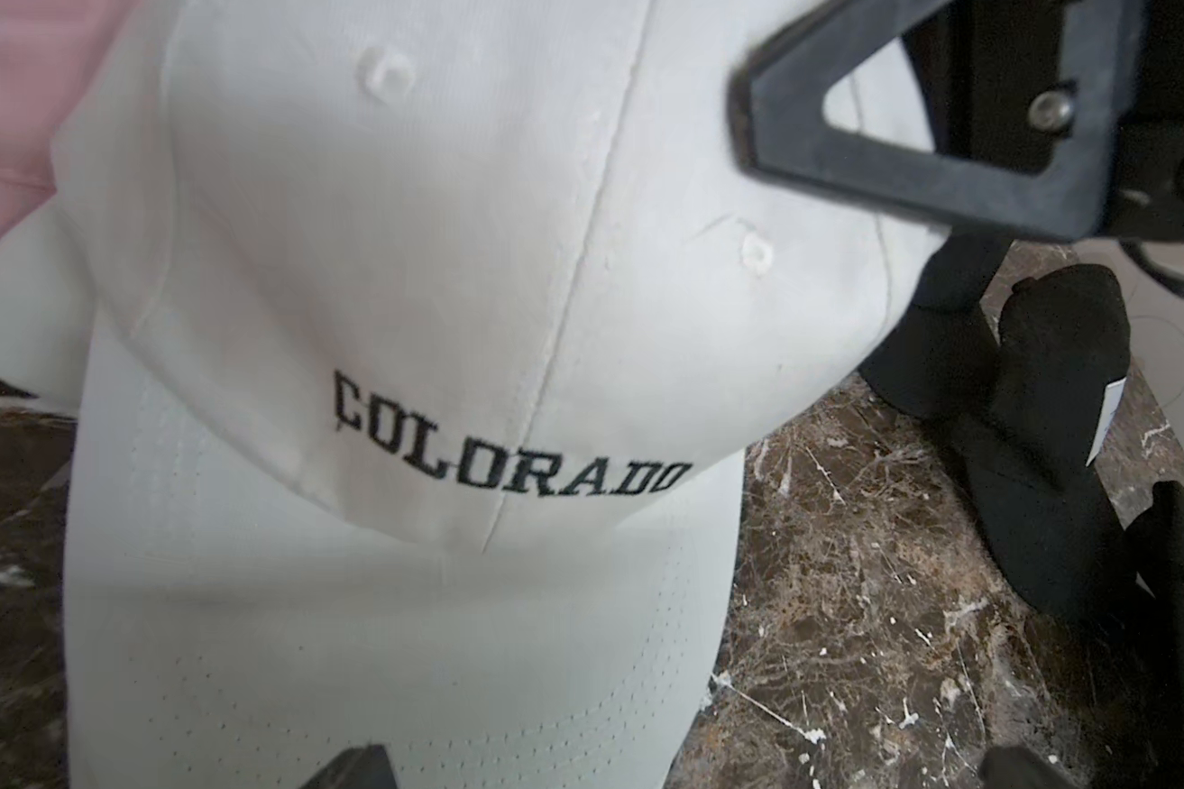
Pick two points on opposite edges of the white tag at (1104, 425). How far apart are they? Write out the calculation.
Real span ≈ 4.7 cm
Edge pixels: (1095, 458), (1117, 380)
Apparent span = √((1117 - 1095)² + (458 - 380)²) = 81 px
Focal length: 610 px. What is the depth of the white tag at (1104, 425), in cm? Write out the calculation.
Depth = focal length · real span / apparent span = 610 · 4.7 / 81 = 35.4 cm
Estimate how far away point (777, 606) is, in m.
0.274
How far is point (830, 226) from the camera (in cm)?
11.5
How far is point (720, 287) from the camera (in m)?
0.106
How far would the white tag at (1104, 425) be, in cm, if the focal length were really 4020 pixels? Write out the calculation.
Depth = focal length · real span / apparent span = 4020 · 4.7 / 81 = 233.3 cm
